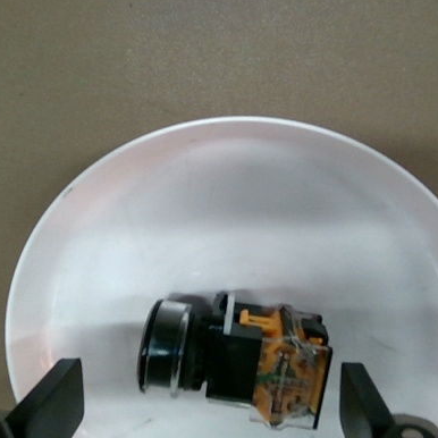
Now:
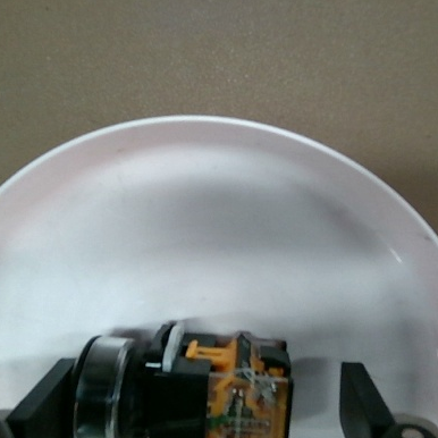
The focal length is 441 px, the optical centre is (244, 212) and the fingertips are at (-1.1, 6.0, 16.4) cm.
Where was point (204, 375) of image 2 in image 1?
[257, 340]
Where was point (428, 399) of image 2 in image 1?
out of view
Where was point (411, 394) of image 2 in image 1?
[426, 367]
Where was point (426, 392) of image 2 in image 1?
out of view
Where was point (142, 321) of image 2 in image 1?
[197, 289]
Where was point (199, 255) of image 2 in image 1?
[252, 236]
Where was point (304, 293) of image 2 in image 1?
[340, 273]
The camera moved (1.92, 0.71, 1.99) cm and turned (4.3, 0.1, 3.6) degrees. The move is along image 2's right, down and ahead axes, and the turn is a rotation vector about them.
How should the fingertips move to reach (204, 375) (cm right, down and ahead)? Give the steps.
Same point in image 1: (257, 340)
Lens distortion: small
Without the rotation = (257, 340) rotated by (-4.3, -0.1, -3.6) degrees = (266, 376)
Parallax in x = 266 - 204 = 62 px
Pixels from centre = 266 - 244 = 22 px
Depth = (focal length × move right - pixels from centre × move ahead) / parallax = (441 × 1.92 - 22 × 1.99) / 62 = (846.72 - 43.78) / 62 = 802.94 / 62 = 13.0 cm
Right of the camera = (x - centre x) × depth / focal length = (204 - 244) × 13.0 / 441 = -1.2 cm
Down from the camera = (y - centre y) × depth / focal length = (375 - 212) × 13.0 / 441 = 4.8 cm
From the fingertips = (right, down, depth) - fingertips = (-1.2, 4.8, 13.0) - (-1.1, 6.0, 16.4) = (-0.1, -1.2, -3.4) cm
Between the fingers? maybe
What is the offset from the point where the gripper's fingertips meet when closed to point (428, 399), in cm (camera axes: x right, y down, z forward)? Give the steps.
Same point in image 1: out of view, so can't triangulate
Depth ≈ 14.6 cm
Right of the camera ≈ 6.2 cm
Down from the camera ≈ 6.3 cm
From the fingertips = (right, down, depth) - fingertips = (6.2, 6.3, 14.6) - (-1.1, 6.0, 16.4) = (7.3, 0.3, -1.8) cm
Between the fingers? no
